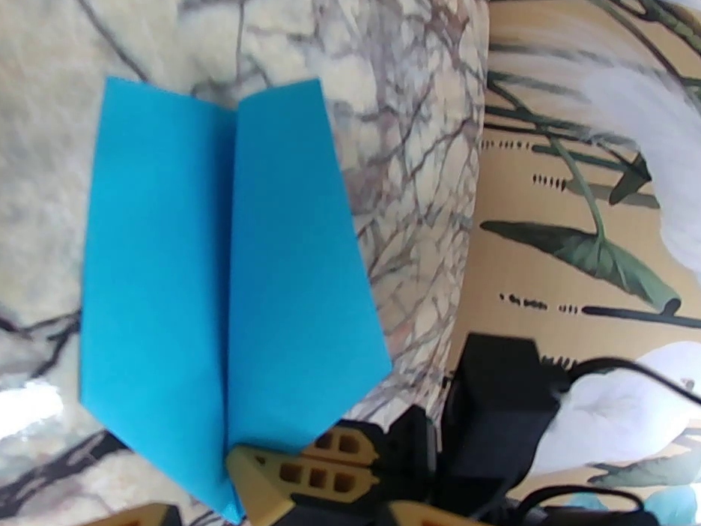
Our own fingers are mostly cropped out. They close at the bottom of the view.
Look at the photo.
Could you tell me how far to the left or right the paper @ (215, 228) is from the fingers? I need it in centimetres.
left 1.4
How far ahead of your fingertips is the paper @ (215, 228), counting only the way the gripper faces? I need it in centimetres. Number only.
10.7
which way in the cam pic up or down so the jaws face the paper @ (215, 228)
up
